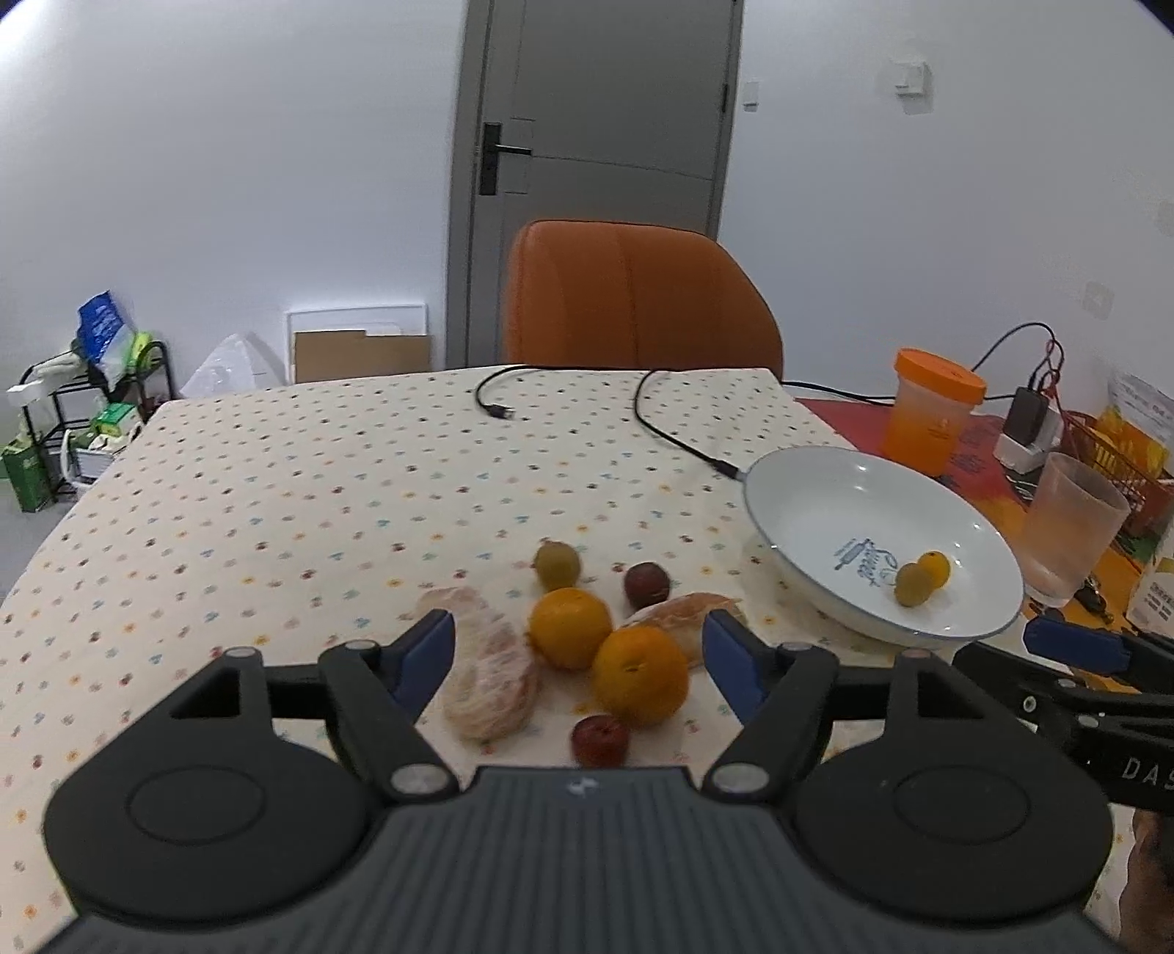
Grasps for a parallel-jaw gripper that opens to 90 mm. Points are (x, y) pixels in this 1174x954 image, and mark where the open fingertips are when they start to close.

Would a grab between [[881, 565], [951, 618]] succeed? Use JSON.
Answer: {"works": true}

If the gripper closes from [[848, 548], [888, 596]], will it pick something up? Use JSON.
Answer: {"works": false, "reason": "finger_hits_object"}

